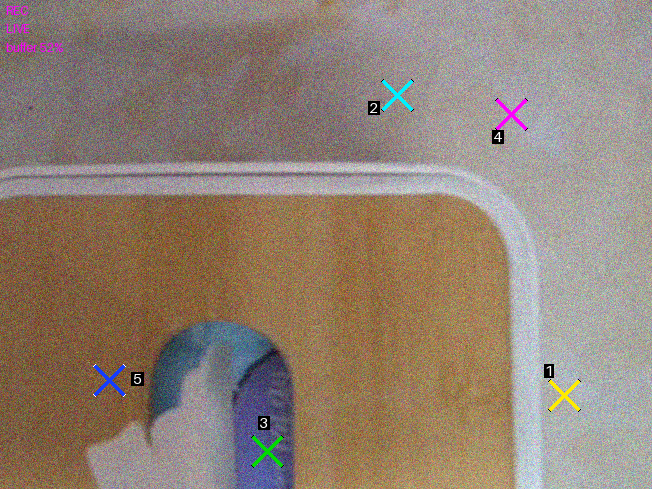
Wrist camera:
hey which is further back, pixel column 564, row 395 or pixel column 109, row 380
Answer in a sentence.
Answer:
My answer is pixel column 564, row 395.
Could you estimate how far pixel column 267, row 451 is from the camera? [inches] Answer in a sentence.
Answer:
Its depth is about 5.3 in.
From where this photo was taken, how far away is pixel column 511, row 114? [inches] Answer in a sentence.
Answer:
That's 8.3 in.
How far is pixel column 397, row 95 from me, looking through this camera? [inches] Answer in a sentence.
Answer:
The depth is 8.1 in.
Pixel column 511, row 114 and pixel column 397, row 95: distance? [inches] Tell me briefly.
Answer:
Close to 1.3 in.
